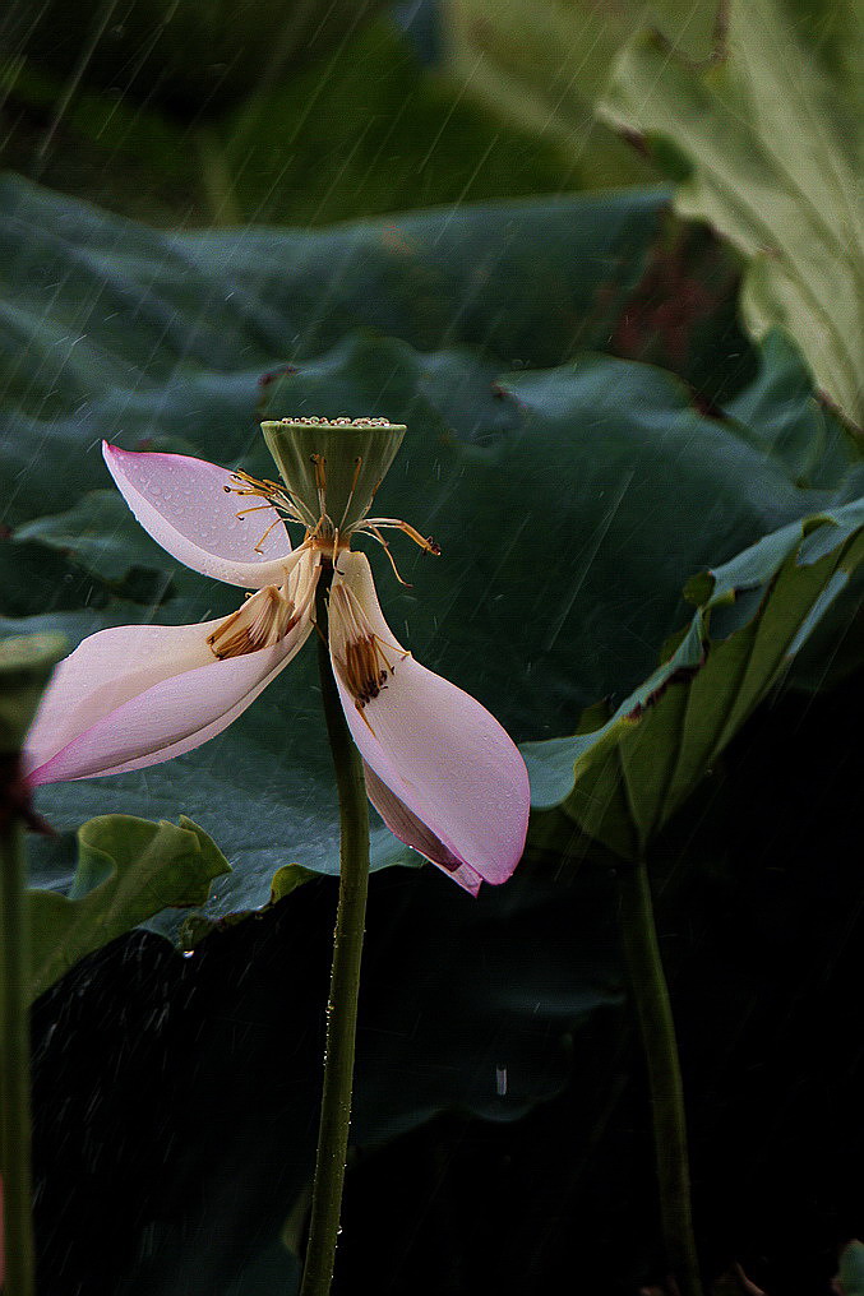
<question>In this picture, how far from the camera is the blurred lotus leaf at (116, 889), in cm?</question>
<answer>around 58.1cm</answer>
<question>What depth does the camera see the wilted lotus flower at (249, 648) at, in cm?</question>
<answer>around 52.2cm</answer>
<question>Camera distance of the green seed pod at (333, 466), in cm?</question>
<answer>around 52.1cm</answer>
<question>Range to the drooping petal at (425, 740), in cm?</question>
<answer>around 50.8cm</answer>
